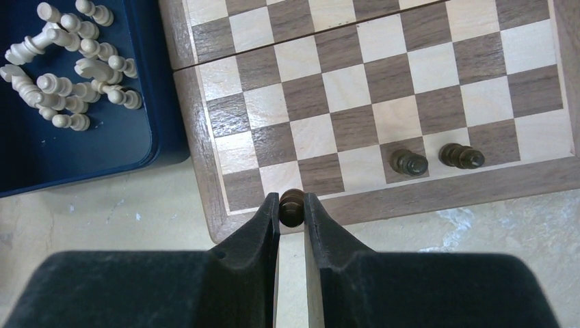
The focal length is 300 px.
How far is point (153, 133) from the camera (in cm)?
20.7
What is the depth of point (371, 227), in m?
0.25
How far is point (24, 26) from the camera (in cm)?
27.6
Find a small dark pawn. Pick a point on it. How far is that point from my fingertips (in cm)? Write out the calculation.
Where the fingertips would meet: at (292, 199), depth ≈ 15.0 cm
Small dark pawn: at (459, 156), depth ≈ 18.0 cm
Forward = object depth - fingertip depth = 18.0 - 15.0 = 3.0 cm
Right of the fingertips ≈ 10.2 cm
Down from the fingertips ≈ -2.3 cm
Distance = √(forward² + right² + down²) = √(3.0² + 10.2² + (-2.3)²) = 10.9 cm
